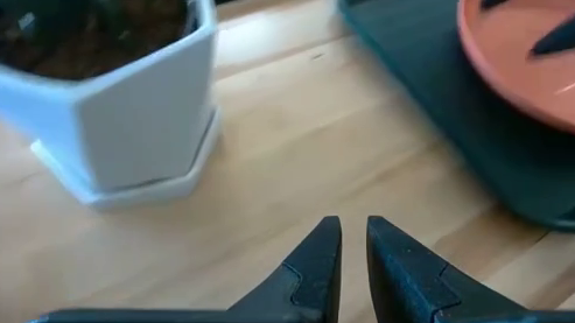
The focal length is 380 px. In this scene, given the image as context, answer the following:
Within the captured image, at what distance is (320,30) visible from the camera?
0.404 metres

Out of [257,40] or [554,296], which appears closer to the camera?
[554,296]

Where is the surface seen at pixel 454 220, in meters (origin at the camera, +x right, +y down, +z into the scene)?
(0.138, 0.049, 0.300)

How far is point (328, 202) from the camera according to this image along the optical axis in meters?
0.304

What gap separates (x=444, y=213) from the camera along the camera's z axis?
30.3cm

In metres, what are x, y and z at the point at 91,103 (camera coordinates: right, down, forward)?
(-0.089, -0.026, 0.181)

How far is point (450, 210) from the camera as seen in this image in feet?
0.999

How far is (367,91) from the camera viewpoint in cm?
36.6

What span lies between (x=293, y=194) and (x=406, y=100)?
0.498ft

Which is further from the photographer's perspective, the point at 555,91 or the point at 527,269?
the point at 555,91

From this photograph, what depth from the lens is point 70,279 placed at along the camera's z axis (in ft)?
0.871

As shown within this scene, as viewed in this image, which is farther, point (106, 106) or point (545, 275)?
point (545, 275)

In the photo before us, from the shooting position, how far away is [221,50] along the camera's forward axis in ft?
1.252

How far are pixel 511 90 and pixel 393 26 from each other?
14.8 cm

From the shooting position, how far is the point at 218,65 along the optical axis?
14.62 inches

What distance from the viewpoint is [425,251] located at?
78 mm

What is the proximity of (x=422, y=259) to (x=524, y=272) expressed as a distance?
0.882 ft

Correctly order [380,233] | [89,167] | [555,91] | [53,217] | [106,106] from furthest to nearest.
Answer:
[555,91], [53,217], [89,167], [106,106], [380,233]

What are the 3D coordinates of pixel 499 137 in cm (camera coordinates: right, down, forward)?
(20.4, -2.4, 34.4)

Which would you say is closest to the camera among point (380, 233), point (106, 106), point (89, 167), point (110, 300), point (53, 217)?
point (380, 233)

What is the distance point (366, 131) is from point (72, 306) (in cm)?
26.0

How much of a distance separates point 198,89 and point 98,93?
6.0 centimetres

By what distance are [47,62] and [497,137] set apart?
1.152 ft
